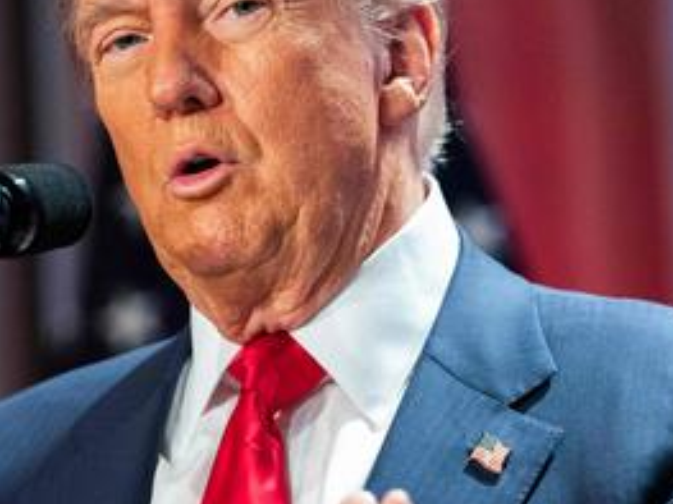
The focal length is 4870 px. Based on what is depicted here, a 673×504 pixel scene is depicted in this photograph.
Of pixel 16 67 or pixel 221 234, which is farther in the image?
pixel 16 67

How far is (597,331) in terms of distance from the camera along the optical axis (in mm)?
4963

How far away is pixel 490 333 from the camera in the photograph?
4.96 meters

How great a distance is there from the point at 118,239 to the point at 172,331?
20 cm

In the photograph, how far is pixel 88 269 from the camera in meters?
7.52

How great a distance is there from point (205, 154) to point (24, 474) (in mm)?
642

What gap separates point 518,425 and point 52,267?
283 cm

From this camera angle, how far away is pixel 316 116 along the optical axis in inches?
198

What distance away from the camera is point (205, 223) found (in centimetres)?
496

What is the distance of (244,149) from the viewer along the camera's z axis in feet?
16.3

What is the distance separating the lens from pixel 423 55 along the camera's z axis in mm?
5358

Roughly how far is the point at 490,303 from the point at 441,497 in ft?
1.50

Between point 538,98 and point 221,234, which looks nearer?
point 221,234

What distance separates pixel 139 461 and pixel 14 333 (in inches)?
91.9

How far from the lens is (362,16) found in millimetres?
5181

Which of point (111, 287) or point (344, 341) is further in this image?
point (111, 287)

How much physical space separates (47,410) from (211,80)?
2.57 ft

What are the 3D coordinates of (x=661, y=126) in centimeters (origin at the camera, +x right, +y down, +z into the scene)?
(47, -18, 708)

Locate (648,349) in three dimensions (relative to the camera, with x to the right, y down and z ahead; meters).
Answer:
(0.31, 0.10, 4.85)

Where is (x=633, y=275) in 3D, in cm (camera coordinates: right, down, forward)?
(43, 3, 711)

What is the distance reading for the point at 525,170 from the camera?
7252 millimetres
